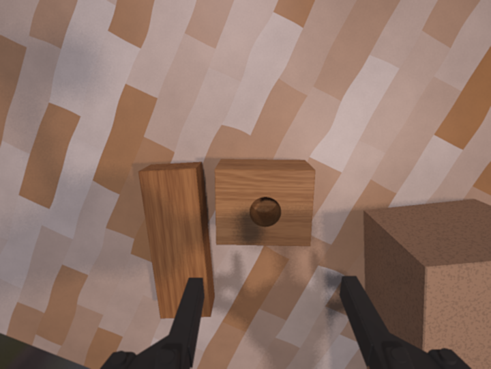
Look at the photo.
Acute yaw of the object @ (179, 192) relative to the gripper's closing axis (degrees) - 87°
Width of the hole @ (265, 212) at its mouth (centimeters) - 2.3 centimetres
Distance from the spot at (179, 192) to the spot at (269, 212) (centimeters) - 7.4 centimetres
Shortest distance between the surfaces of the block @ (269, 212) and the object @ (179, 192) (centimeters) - 1.2 centimetres
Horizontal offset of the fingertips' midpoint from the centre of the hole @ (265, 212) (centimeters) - 0.3 centimetres
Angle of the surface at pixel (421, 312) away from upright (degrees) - 2°
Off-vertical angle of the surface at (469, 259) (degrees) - 1°
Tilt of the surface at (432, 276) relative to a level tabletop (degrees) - 0°
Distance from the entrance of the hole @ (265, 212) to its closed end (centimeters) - 3.2 centimetres
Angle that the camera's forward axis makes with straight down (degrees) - 14°
